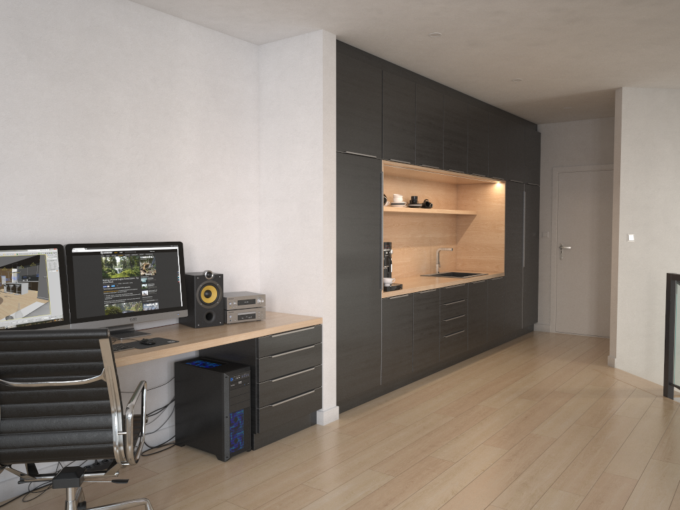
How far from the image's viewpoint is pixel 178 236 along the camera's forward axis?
379 centimetres

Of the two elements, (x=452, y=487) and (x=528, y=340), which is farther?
(x=528, y=340)

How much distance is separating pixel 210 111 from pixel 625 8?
270 cm

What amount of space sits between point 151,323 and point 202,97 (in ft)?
4.96

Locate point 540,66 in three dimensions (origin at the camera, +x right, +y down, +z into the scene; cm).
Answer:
(166, -156, 489)

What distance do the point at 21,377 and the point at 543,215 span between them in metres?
6.72

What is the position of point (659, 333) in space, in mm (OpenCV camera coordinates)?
(3129, 772, 5775)

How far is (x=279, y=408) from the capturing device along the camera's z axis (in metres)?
3.73

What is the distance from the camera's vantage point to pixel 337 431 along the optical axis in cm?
395

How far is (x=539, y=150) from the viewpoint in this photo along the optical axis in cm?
761

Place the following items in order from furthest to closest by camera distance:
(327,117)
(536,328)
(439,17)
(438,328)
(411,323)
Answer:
(536,328)
(438,328)
(411,323)
(327,117)
(439,17)

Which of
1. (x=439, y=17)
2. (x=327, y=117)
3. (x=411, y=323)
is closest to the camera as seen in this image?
(x=439, y=17)

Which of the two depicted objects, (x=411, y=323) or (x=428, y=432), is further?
(x=411, y=323)

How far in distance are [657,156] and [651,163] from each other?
0.31 feet

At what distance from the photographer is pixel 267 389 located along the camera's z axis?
3630mm

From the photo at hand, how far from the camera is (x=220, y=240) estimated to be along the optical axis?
408 centimetres

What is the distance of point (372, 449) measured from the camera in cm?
364

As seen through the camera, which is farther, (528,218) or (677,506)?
(528,218)

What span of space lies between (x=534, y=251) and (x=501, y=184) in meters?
1.31

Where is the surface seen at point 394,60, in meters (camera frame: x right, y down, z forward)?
(0.43, -1.55, 4.71)

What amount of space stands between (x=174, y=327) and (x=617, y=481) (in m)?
2.68

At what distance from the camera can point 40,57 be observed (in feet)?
10.0

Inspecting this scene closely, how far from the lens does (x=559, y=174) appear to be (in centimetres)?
752
